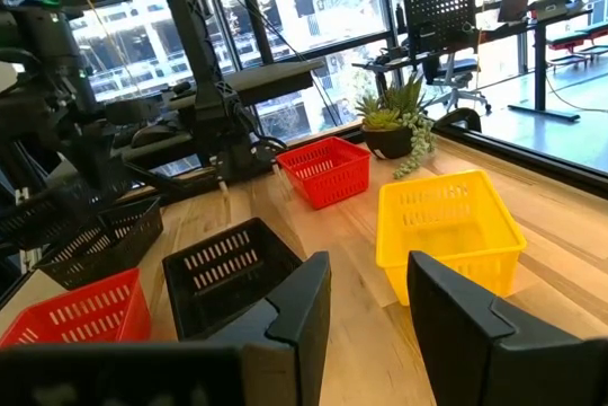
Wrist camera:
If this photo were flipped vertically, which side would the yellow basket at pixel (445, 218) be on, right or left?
Right.

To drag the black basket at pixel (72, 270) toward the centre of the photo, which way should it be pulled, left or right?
Right.

